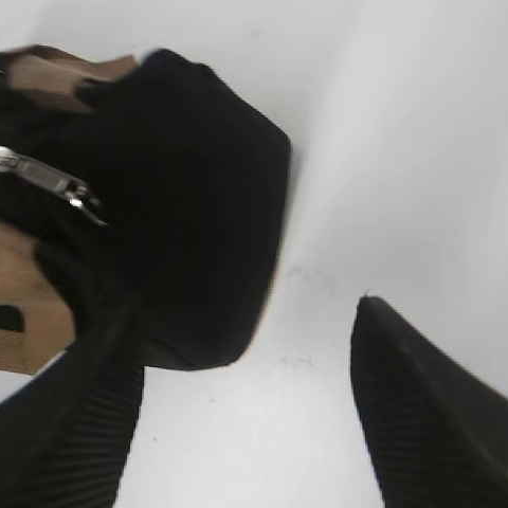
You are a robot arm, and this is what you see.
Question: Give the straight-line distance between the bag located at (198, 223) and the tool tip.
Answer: 0.133 m from the fingertips.

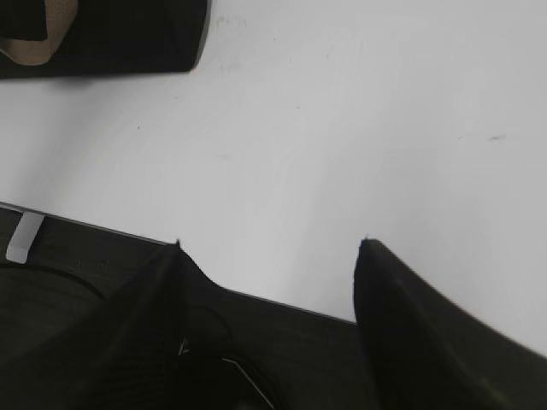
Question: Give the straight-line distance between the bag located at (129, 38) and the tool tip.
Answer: 0.324 m from the fingertips.

